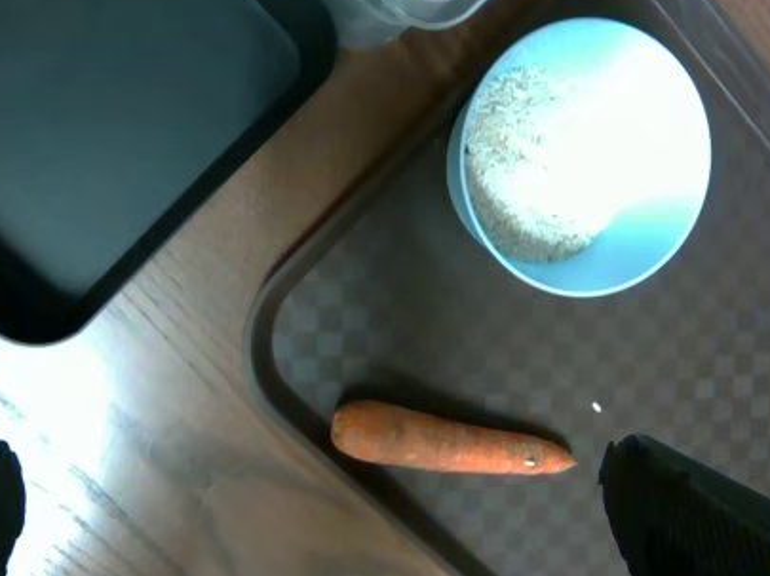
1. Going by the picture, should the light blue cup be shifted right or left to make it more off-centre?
Right.
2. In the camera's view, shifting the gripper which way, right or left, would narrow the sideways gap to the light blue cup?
Right.
